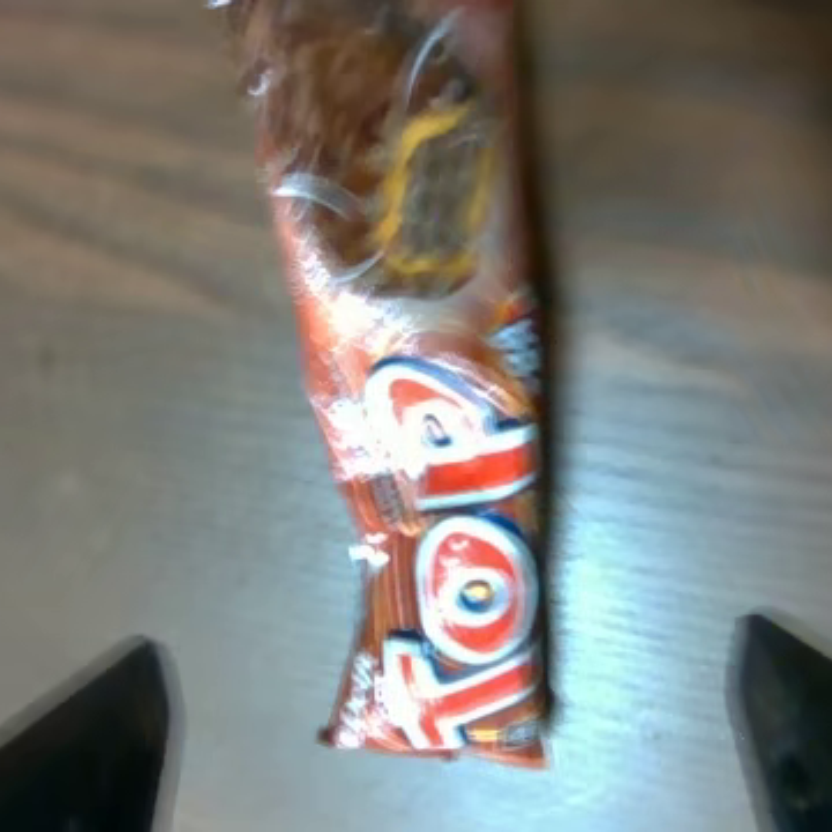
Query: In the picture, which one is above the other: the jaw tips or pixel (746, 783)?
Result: The jaw tips
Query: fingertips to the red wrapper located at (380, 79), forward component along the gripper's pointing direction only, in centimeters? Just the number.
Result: 6.7
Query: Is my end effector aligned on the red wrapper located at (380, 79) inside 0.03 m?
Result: Nope
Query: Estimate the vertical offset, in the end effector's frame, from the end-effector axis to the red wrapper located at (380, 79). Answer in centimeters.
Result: up by 7.0
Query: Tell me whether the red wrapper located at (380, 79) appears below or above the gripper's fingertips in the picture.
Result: Above
